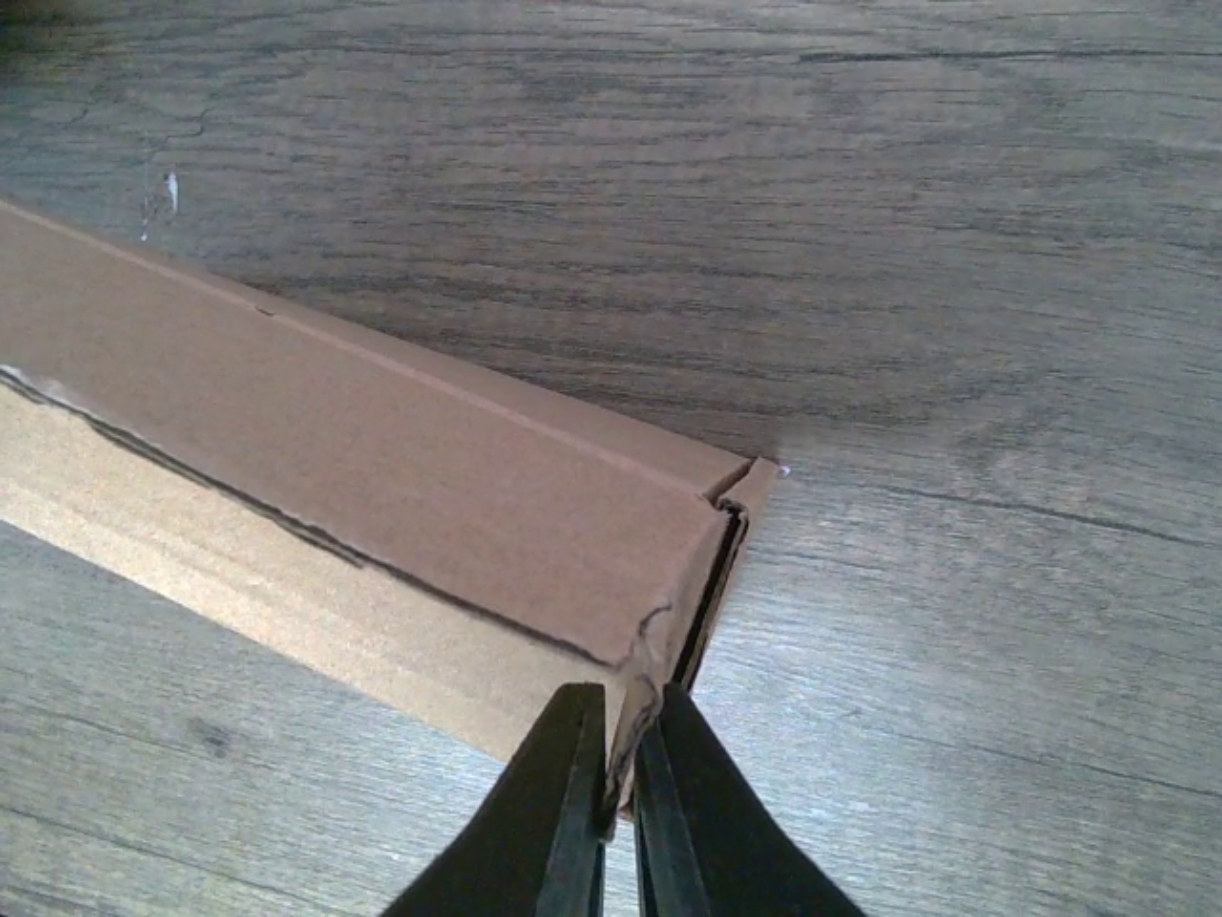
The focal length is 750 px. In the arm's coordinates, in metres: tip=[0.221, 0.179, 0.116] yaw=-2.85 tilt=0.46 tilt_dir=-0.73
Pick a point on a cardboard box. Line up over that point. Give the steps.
Cardboard box: at (146, 363)
Where the gripper would land: (715, 576)
Offset right in the picture ≈ -0.087 m
Offset up in the picture ≈ 0.049 m
Picture right, in the arm's axes = (cos(yaw), sin(yaw)) = (cos(-2.85), sin(-2.85)) = (-0.958, -0.287)
Picture up, in the arm's axes = (-sin(yaw), cos(yaw)) = (0.287, -0.958)
Move = offset right · picture right + offset up · picture up = -0.087 · (-0.958, -0.287) + 0.049 · (0.287, -0.958) = (0.097, -0.022) m
Goal = tip + move = (0.221, 0.179) + (0.097, -0.022) = (0.318, 0.157) m
Distance to move = √(0.097² + (-0.022)²) = 0.099 m
Lined up already (within 0.02 m)? 0.099 ≥ 0.02, so no
